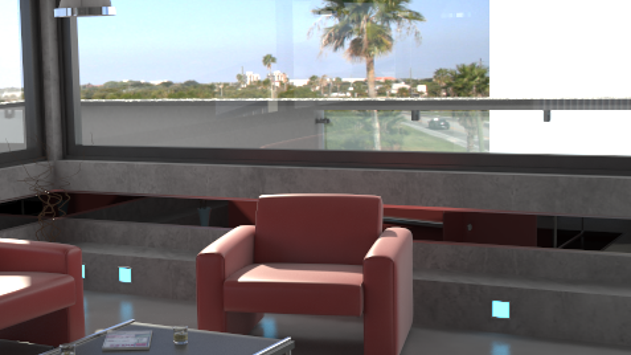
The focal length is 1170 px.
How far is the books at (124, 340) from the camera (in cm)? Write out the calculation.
Edge pixels: (103, 340), (151, 340)
Physical size ≈ 23.5 cm
Size in the image = 151 - 103 = 48 px
Distance from the camera = focal length × physical size / size in the image = 1170 × 23.5 / 48 = 572.8 cm
